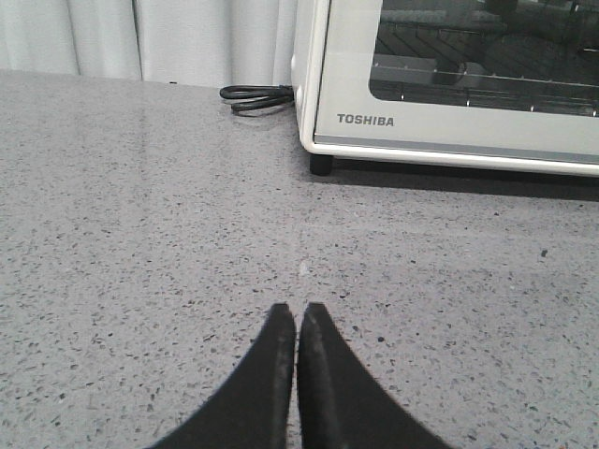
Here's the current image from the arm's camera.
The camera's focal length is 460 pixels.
Query: Would you say the point at (479, 355) lies more than 30 cm from where the camera is? Reply YES or NO.
Result: NO
Query: how far away is the point at (400, 319) from the point at (458, 207)
Answer in centimeters. Just the number.
Result: 14.0
Query: camera distance: the point at (217, 281) less than the point at (230, 379)? Reply YES or NO.
Result: NO
Query: The point at (400, 319) nearer to the lens than the point at (582, 404)? Reply YES or NO.
Result: NO
Query: What's the distance to the point at (458, 207) from the camera position? Answer in centimeters. Just the number.
Result: 33.4
